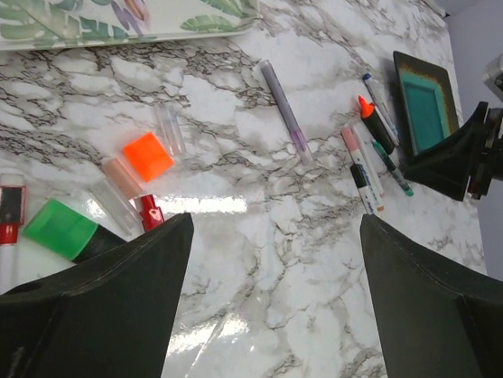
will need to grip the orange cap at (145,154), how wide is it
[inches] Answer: 1.0 inches
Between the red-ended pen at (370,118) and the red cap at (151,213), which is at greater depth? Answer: The red-ended pen
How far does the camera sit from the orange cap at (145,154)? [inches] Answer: 10.3 inches
